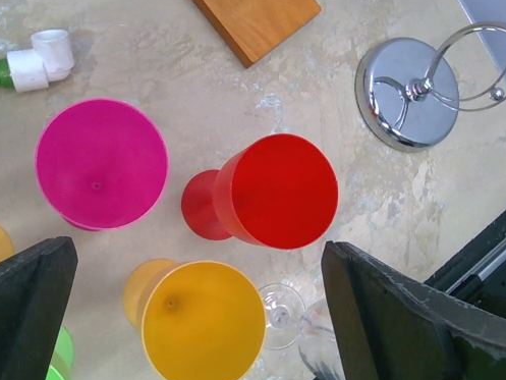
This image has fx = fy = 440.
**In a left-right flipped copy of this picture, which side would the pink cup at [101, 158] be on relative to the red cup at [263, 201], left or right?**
right

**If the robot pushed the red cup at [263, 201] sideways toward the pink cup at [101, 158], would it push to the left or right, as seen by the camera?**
left

